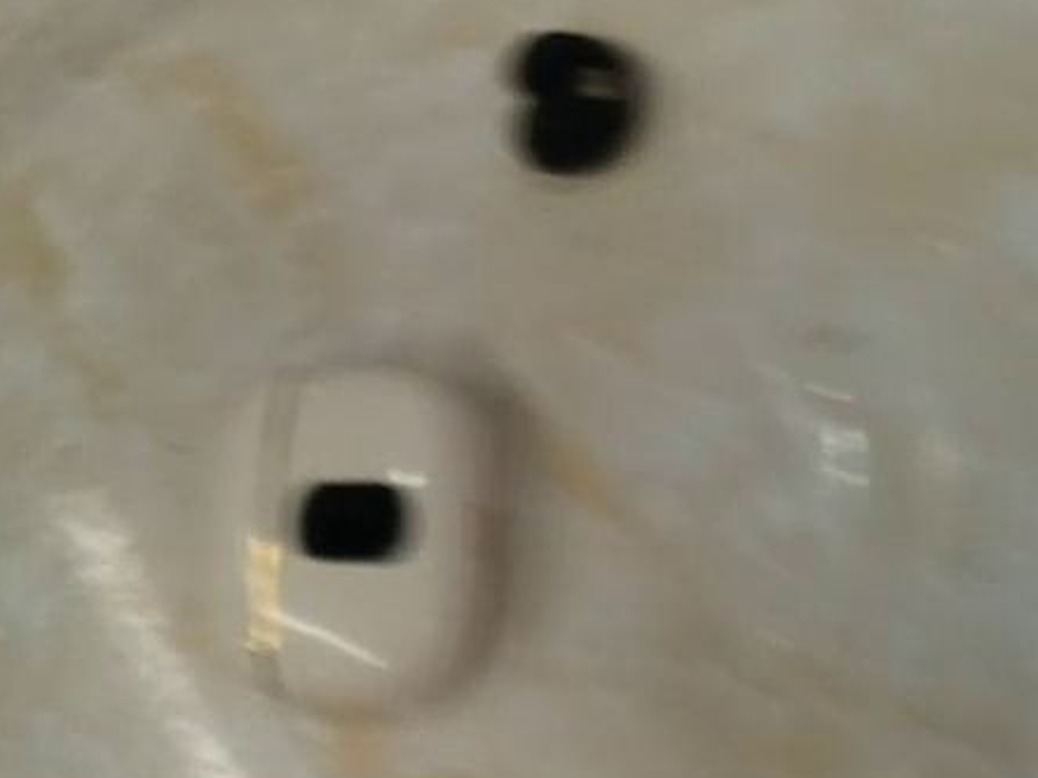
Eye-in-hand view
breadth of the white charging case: 4.3 cm.
